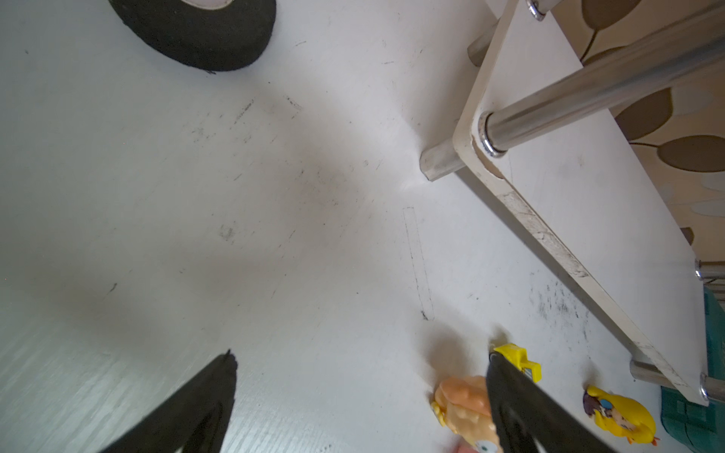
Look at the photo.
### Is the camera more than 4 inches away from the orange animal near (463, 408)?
Yes

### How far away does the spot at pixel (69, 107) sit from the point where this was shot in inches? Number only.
5

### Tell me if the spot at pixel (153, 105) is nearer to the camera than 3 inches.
No

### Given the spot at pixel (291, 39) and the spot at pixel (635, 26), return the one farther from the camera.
spot at pixel (635, 26)

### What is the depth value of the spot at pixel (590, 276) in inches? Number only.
9

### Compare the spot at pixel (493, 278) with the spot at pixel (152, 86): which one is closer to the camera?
spot at pixel (152, 86)

